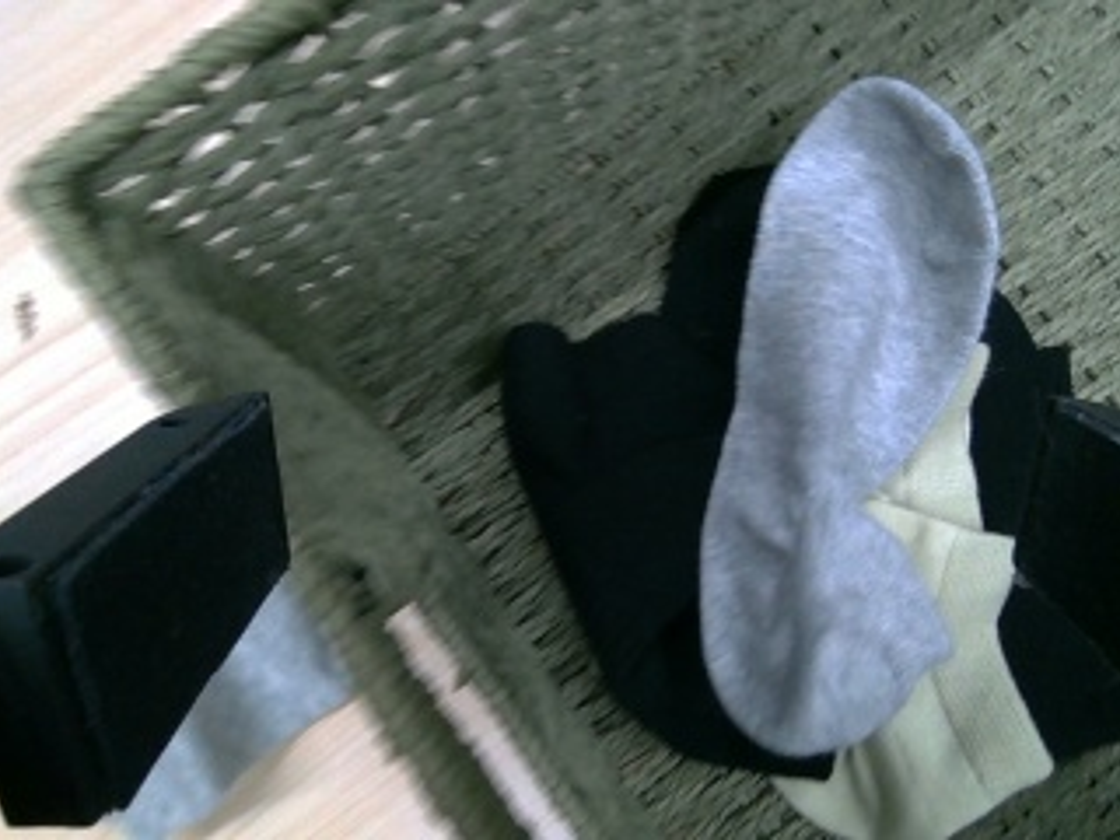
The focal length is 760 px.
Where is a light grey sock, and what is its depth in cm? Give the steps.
Pixel: (876, 236)
Edge pixels: (808, 753), (887, 82)
Apparent span = √((887 - 808)² + (753 - 82)²) = 676 px
Actual span ≈ 15.2 cm
Distance from the camera = focal length × actual span / apparent span = 760 × 15.2 / 676 = 17.1 cm
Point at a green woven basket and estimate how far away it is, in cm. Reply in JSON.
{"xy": [397, 176], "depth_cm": 18.3}
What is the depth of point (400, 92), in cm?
15.9
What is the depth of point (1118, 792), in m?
0.209
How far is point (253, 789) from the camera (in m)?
0.228
